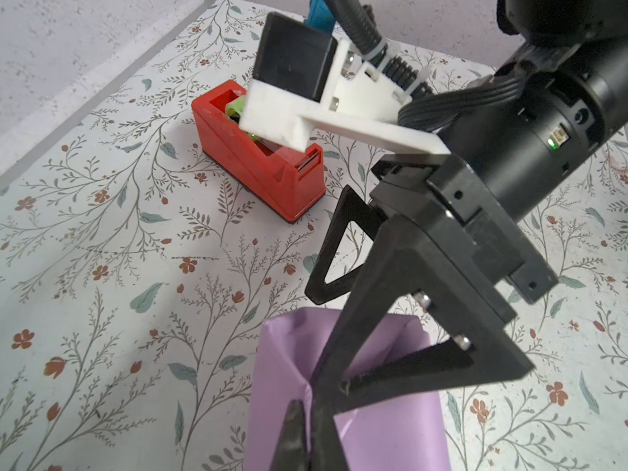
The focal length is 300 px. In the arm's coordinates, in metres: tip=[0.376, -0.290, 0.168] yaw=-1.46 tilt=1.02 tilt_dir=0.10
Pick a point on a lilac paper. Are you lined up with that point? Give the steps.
Lilac paper: pixel (392, 434)
Going straight down, the gripper lands at: (309, 417)
Gap right in the image ≈ 0.037 m
Gap up in the image ≈ -0.003 m
Image right, in the arm's axes = (cos(yaw), sin(yaw)) = (cos(-1.46), sin(-1.46)) = (0.111, -0.994)
Image up, in the arm's axes = (-sin(yaw), cos(yaw)) = (0.994, 0.111)
Move = gap right × image right + gap up × image up = 0.037 × (0.111, -0.994) + (-0.003) × (0.994, 0.111) = (0.001, -0.037) m
New position = tip + move = (0.376, -0.290) + (0.001, -0.037) = (0.377, -0.327) m
Distance to move = √(0.001² + (-0.037)²) = 0.037 m
Lined up (within 0.02 m)? 0.037 ≥ 0.02, so no
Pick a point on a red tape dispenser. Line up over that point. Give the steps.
Red tape dispenser: pixel (281, 172)
Going straight down, the gripper lands at: (309, 417)
Gap right in the image ≈ -0.026 m
Gap up in the image ≈ 0.210 m
Image right, in the arm's axes = (cos(yaw), sin(yaw)) = (cos(-1.46), sin(-1.46)) = (0.111, -0.994)
Image up, in the arm's axes = (-sin(yaw), cos(yaw)) = (0.994, 0.111)
Move = gap right × image right + gap up × image up = -0.026 × (0.111, -0.994) + 0.210 × (0.994, 0.111) = (0.206, 0.049) m
New position = tip + move = (0.376, -0.290) + (0.206, 0.049) = (0.582, -0.241) m
Distance to move = √(0.206² + 0.049²) = 0.212 m
Lined up before moving (within 0.02 m)? 0.212 ≥ 0.02, so no
